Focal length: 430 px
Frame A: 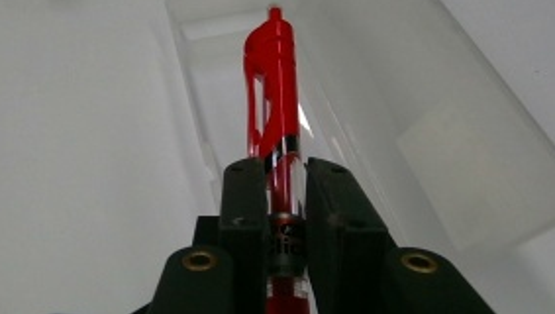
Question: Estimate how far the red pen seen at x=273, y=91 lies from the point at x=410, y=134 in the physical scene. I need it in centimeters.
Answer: The distance is about 9.9 cm.

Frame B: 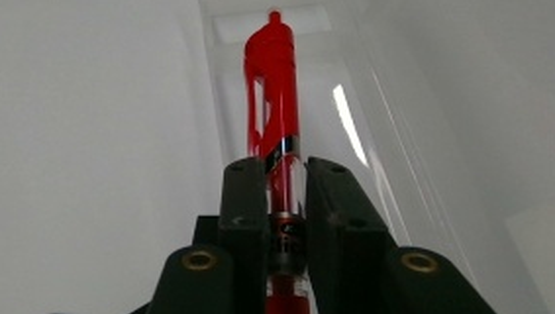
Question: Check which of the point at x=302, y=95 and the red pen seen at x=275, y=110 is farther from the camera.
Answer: My answer is the point at x=302, y=95.

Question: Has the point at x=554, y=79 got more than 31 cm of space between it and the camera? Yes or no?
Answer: No

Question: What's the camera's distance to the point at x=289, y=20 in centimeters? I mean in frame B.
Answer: I'd say 23.2 cm.

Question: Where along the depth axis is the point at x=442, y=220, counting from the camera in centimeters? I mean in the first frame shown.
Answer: It's about 17.5 cm away.

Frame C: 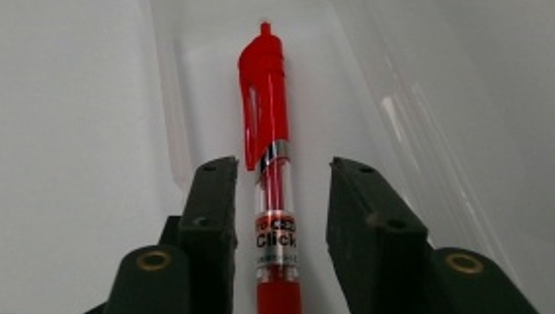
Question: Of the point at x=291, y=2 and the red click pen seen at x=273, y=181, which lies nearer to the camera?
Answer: The red click pen seen at x=273, y=181 is nearer.

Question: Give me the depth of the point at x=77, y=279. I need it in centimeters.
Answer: The camera is 12.6 cm from the point at x=77, y=279.

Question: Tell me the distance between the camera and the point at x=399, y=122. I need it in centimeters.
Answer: Roughly 14.5 cm from the viewpoint.

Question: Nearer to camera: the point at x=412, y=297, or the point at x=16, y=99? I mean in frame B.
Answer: It looks like the point at x=412, y=297 is nearer.

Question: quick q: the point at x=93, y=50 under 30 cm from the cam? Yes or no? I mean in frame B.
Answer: Yes

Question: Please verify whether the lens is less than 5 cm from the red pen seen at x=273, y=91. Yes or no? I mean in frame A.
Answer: No

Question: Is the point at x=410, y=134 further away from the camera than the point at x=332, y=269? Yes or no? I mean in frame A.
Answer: Yes

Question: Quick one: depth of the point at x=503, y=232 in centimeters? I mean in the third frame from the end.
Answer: Somewhere near 15.5 cm.

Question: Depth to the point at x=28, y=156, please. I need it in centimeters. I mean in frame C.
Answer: The depth is 14.8 cm.

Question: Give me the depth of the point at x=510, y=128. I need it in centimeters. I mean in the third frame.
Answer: The depth is 14.2 cm.

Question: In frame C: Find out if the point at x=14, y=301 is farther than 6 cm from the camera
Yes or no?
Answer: Yes

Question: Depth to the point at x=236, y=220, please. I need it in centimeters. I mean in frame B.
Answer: Maybe 7.5 cm.

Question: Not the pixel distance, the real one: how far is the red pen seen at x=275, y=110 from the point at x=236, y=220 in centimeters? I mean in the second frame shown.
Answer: Somewhere around 4.2 cm.

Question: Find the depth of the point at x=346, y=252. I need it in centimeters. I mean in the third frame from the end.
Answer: Somewhere near 7.2 cm.

